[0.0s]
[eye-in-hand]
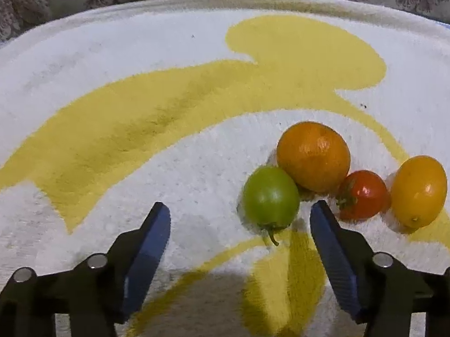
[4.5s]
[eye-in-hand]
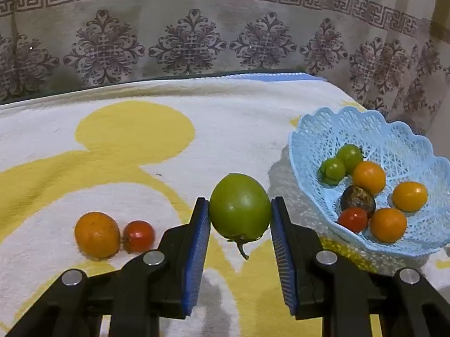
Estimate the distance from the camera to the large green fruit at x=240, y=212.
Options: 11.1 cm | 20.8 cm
11.1 cm
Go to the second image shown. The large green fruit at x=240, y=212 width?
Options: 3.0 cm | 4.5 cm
3.0 cm
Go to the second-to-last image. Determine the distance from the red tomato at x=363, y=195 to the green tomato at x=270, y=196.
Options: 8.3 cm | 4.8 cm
4.8 cm
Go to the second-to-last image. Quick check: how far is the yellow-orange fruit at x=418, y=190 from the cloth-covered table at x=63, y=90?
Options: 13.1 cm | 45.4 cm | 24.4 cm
24.4 cm
